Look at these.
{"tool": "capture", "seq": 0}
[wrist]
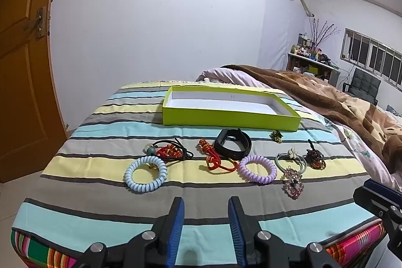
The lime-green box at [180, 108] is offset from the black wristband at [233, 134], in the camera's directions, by 9.2 centimeters left, 4.6 centimeters up and 0.3 centimeters forward.
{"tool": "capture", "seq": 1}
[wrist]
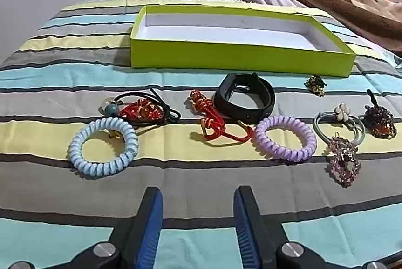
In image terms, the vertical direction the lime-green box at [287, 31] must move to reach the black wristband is down.
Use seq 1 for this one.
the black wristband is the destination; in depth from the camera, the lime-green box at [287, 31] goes closer
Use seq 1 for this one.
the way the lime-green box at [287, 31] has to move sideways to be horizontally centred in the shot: left.
